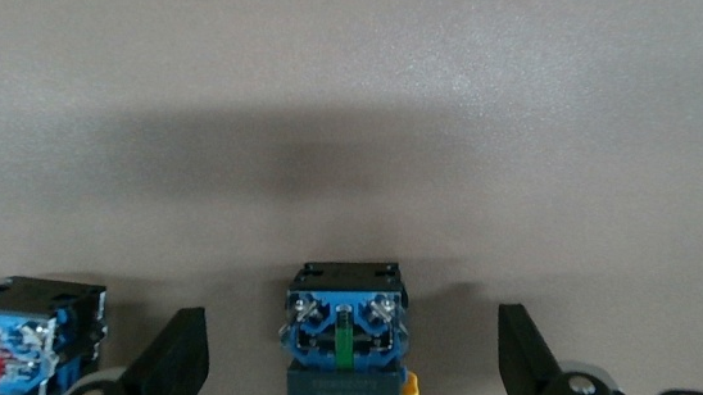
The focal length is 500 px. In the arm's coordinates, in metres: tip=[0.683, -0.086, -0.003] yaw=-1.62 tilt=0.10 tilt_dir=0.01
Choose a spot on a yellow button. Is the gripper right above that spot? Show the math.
Yellow button: at (411, 393)
Going straight down, the gripper lands at: (352, 314)
Error right in the image ≈ 0.018 m
Error up in the image ≈ -0.019 m
Image right, in the arm's axes = (cos(yaw), sin(yaw)) = (cos(-1.62), sin(-1.62)) = (-0.049, -0.999)
Image up, in the arm's axes = (-sin(yaw), cos(yaw)) = (0.999, -0.049)
Move = error right × image right + error up × image up = 0.018 × (-0.049, -0.999) + (-0.019) × (0.999, -0.049) = (-0.020, -0.017) m
Goal = tip + move = (0.683, -0.086) + (-0.020, -0.017) = (0.663, -0.103) m
Length of the move = √((-0.020)² + (-0.017)²) = 0.026 m
Lined up (within 0.02 m)? 0.026 ≥ 0.02, so no
